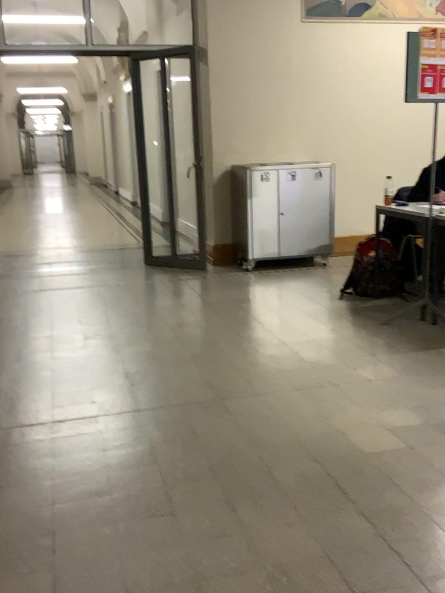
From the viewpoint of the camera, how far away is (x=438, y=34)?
170 inches

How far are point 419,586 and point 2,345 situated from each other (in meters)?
3.19

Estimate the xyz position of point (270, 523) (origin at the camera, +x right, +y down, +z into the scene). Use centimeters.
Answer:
(16, 74, 228)

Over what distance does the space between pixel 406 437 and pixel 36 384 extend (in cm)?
193

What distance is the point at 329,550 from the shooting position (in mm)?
2113

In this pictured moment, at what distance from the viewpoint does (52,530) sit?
90.4 inches

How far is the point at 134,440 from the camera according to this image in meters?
2.97

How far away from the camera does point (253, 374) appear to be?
3740 millimetres

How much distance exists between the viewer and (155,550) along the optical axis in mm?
2156

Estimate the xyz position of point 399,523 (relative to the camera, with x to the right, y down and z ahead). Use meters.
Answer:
(0.57, 0.73, 2.24)

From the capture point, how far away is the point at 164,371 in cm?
384

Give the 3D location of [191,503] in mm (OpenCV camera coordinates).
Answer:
(-109, 720, 2428)

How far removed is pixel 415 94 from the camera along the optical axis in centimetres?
427

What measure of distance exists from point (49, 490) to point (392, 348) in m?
2.27

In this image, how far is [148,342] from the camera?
14.4ft
